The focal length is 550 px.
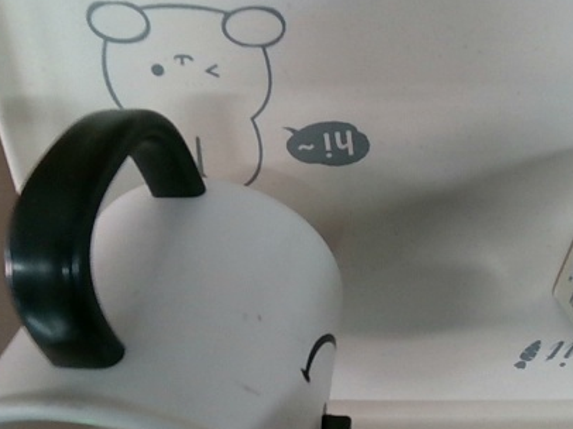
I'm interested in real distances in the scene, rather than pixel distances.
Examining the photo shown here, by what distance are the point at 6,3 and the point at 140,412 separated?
0.13 metres

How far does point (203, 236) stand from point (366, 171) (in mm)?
69

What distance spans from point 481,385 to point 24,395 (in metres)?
0.19

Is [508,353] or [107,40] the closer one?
[107,40]

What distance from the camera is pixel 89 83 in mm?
185

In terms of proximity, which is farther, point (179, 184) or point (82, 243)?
point (179, 184)

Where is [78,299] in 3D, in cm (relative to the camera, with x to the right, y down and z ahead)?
(-3.6, 1.5, 9.9)

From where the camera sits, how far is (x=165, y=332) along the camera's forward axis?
126 millimetres

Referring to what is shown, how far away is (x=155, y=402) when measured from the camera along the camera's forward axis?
0.374 feet

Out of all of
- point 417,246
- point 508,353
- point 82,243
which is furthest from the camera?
point 508,353

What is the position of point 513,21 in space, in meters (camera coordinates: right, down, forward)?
(0.071, -0.060, 0.166)

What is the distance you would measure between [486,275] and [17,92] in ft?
0.58

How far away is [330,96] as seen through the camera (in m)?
0.18

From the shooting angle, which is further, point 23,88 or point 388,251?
point 388,251

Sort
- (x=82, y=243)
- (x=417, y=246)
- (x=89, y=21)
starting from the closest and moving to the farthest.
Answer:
1. (x=82, y=243)
2. (x=89, y=21)
3. (x=417, y=246)

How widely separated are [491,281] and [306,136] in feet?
0.31

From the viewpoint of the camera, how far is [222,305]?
13.7 cm

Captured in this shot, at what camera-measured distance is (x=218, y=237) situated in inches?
5.97

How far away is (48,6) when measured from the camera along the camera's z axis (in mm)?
175

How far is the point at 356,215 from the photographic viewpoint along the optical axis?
201 mm

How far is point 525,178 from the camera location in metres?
0.19

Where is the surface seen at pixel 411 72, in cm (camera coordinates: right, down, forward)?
(4.1, -4.6, 17.6)

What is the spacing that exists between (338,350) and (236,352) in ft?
0.36
